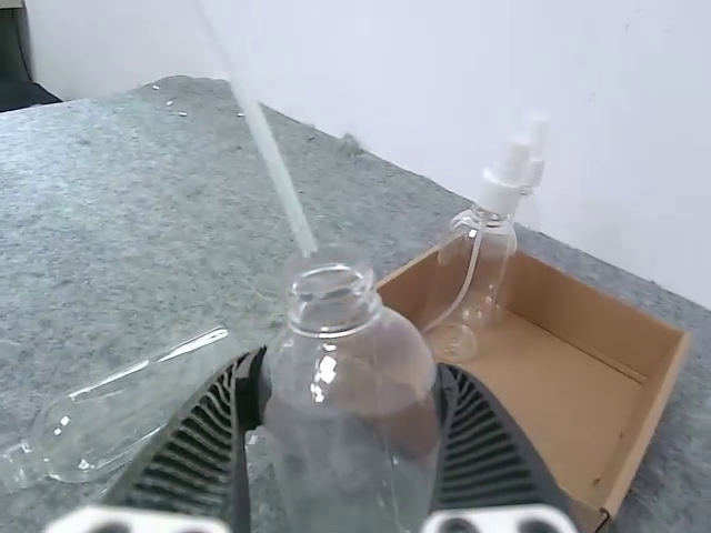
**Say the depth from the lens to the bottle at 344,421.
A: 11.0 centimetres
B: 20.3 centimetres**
A

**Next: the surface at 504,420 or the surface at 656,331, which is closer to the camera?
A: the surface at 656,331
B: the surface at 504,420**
B

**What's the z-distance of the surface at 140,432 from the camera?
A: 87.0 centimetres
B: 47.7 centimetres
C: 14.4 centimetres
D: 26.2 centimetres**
D

